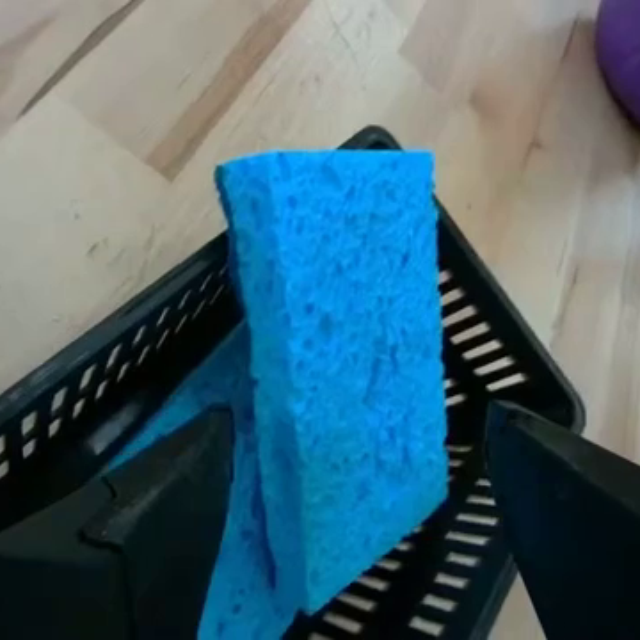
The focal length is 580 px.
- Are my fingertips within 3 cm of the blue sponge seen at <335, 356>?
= yep
